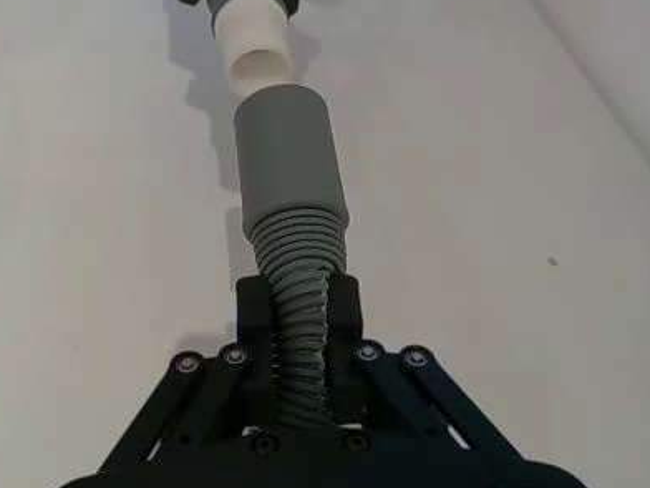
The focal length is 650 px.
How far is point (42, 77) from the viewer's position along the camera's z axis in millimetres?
323

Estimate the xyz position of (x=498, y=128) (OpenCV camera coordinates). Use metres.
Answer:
(0.126, -0.085, 0.486)

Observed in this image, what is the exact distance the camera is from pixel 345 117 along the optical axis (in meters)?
0.42

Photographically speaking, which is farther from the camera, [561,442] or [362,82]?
[362,82]

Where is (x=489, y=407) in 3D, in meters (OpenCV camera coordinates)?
(0.078, 0.078, 0.322)

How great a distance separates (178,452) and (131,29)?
0.31 metres

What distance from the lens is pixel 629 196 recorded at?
19.43 inches

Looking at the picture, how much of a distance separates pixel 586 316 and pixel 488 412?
0.12m

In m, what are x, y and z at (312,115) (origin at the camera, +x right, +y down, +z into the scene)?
(-0.004, -0.039, 0.195)

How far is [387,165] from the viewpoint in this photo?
1.353ft

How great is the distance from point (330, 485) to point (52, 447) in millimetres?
143

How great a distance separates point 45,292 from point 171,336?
54 millimetres

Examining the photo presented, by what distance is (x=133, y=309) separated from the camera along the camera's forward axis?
26.8 cm

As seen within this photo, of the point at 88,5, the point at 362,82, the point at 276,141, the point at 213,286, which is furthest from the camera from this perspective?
the point at 362,82

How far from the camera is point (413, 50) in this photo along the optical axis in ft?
1.65

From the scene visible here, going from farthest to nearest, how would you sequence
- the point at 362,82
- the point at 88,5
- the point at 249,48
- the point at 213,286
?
the point at 362,82 → the point at 88,5 → the point at 213,286 → the point at 249,48

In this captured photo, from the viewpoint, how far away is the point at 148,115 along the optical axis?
1.104 ft

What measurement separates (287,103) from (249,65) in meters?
0.05

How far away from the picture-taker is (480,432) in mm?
137

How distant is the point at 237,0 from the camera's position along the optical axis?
0.24m

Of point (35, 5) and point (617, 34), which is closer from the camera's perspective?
point (35, 5)

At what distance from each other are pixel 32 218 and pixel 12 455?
4.17 inches

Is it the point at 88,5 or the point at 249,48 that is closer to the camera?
the point at 249,48
